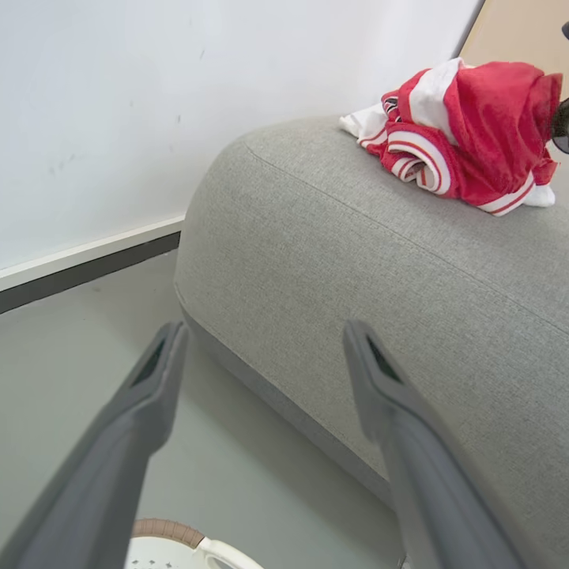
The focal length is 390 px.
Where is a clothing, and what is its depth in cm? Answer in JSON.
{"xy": [454, 131], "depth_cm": 31.9}
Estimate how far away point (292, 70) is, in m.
0.742
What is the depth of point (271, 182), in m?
0.381
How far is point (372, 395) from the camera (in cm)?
8.2
